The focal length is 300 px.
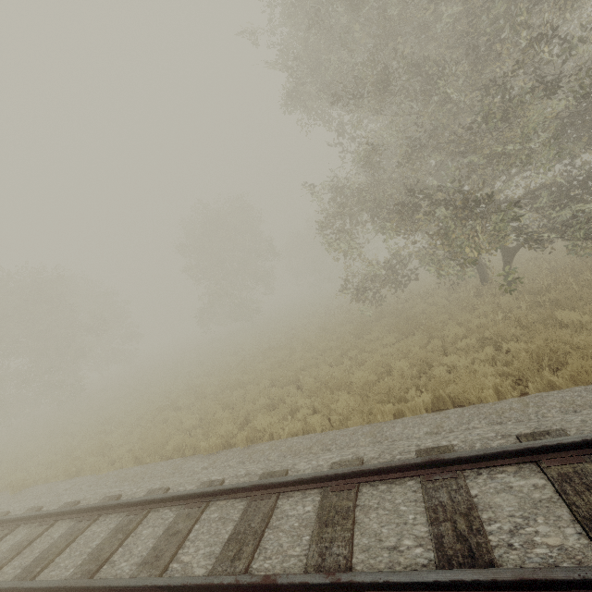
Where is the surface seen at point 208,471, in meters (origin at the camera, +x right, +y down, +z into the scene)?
(-1.95, 3.92, 6.62)

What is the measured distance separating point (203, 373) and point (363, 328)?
10.2 m

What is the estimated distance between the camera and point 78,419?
18734 millimetres

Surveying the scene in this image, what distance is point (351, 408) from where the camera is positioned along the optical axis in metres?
7.27

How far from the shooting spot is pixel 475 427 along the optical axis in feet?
16.1

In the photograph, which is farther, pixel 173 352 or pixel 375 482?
pixel 173 352

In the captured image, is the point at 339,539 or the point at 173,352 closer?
the point at 339,539

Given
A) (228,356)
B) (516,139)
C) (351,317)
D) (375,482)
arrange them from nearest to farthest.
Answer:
(375,482)
(516,139)
(351,317)
(228,356)

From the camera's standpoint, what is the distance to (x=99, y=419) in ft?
55.5

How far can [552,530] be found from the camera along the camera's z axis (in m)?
2.91

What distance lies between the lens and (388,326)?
13805 millimetres

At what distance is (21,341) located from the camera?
2134 centimetres

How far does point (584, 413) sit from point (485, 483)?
78.9 inches

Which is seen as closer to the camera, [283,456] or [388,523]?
[388,523]

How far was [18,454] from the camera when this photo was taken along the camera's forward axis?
14.5 metres

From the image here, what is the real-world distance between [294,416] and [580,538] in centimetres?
602

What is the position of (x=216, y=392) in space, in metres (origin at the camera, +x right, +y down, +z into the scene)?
(-3.59, 4.38, 13.42)

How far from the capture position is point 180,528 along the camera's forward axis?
4785 millimetres

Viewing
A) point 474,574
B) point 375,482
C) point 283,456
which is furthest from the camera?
point 283,456

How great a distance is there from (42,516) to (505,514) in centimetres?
917

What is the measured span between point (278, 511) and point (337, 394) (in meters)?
4.47

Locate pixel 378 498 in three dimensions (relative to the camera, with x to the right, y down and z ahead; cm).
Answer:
(113, 276, 404)
